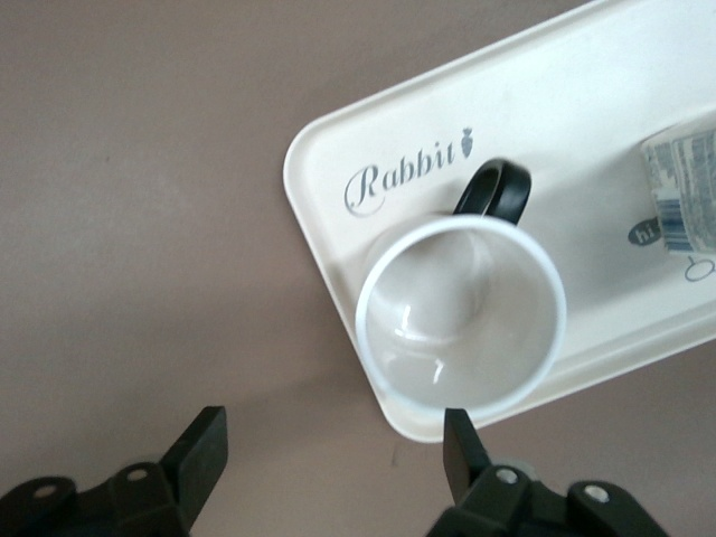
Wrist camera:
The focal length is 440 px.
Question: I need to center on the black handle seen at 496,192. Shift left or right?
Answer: right

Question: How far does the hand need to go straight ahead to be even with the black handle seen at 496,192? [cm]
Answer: ~4.2 centimeters

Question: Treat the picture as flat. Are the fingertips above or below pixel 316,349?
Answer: below

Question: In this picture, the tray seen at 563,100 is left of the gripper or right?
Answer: right

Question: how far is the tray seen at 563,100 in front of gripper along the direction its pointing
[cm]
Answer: ~10.7 centimeters

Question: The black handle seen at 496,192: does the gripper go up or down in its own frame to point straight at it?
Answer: up

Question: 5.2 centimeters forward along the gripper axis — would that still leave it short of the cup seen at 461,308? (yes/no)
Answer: yes

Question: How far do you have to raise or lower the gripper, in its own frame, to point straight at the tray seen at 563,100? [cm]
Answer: up 15.7 centimeters

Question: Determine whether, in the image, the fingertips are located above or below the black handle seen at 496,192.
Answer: below

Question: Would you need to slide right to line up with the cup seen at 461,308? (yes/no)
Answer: yes

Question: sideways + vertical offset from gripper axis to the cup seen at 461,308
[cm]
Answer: right 7.4 centimeters; up 2.9 centimeters

